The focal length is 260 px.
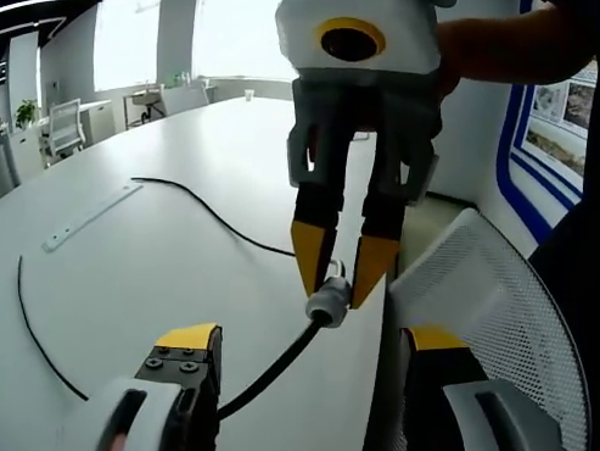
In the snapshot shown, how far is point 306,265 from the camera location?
0.500ft

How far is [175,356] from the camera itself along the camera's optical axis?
7.4 centimetres

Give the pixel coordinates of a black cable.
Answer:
[268, 372]

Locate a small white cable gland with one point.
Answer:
(330,304)

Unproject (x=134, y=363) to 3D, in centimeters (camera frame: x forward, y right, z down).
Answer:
(21.4, -18.5, 15.6)

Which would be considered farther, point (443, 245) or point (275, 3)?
point (275, 3)

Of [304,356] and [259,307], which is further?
[259,307]

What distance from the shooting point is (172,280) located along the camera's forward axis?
0.33 metres

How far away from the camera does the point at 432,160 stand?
0.399 feet

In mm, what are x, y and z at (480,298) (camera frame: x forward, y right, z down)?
(209, 182, 77)

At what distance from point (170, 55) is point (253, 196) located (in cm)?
319.6

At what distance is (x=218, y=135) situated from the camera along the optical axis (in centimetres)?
92.4

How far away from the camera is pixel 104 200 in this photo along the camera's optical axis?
47.6cm

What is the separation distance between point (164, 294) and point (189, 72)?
3145 millimetres

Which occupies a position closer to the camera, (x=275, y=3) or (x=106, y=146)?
(x=106, y=146)

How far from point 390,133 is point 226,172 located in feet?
1.87

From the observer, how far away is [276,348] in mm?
265

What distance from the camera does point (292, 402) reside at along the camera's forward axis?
211 mm

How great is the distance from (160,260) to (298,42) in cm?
36.7
